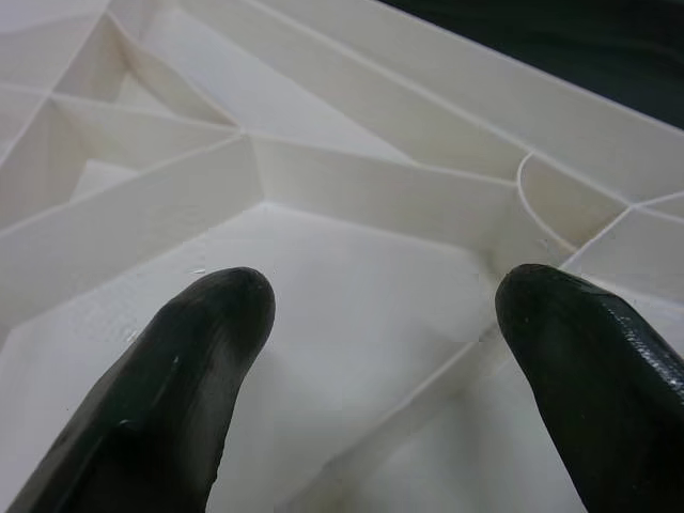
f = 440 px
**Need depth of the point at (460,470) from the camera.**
I'd say 10.3 centimetres.

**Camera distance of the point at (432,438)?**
Approximately 10.9 centimetres.

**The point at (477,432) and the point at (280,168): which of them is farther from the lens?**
The point at (280,168) is further.

